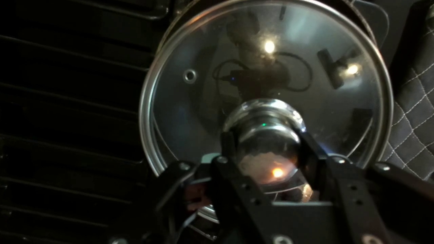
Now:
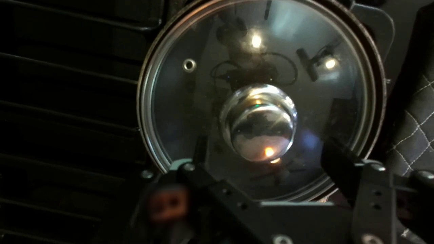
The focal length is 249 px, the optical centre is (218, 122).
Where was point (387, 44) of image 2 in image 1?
[382, 38]
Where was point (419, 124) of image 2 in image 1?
[405, 112]
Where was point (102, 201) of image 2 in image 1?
[108, 181]
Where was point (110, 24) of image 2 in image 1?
[119, 12]
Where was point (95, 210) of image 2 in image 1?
[101, 189]
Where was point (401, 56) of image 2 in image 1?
[393, 49]
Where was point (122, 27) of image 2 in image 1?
[131, 14]
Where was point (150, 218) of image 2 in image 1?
on the gripper
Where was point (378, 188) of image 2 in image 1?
on the gripper
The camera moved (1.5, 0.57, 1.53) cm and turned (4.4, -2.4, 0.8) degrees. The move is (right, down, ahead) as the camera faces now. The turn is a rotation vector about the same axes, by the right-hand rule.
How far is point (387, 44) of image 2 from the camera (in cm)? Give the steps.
Same point in image 1: (382, 38)
Lens distortion: small
Corrected for the turn = (382, 38) rotated by (-4.4, 2.4, -0.8) degrees = (392, 54)
Parallax in y = 54 − 44 = 10 px
Pixels from centre = 54 − 122 = -68 px
Depth = (focal length × move down − pixels from centre × move ahead) ÷ parallax = (249 × 0.57 − (-68) × 1.53) ÷ 10 = (141.93 − (-104.04)) ÷ 10 = 245.97 ÷ 10 = 24.6 cm
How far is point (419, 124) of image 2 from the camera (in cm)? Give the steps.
Same point in image 1: (405, 112)
Lens distortion: small
Corrected for the turn = (405, 112) rotated by (-4.4, 2.4, -0.8) degrees = (422, 128)
Parallax in y = 128 − 124 = 4 px, too small to triangulate
Estimated depth ≈ 27.1 cm
